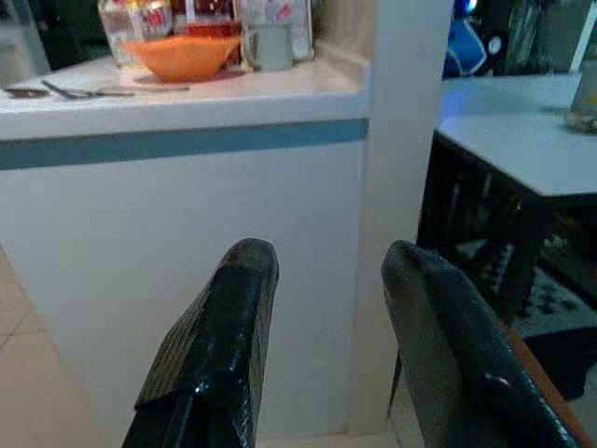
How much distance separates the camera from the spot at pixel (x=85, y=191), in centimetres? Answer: 53.9 cm.
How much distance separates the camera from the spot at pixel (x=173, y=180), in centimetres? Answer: 54.2 cm.
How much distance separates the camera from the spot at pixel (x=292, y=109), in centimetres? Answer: 49.2 cm.
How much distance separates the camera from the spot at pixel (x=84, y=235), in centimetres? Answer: 57.6 cm.
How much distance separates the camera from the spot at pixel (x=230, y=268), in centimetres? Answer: 7.8 cm.
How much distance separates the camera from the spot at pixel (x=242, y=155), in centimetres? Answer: 53.2 cm.
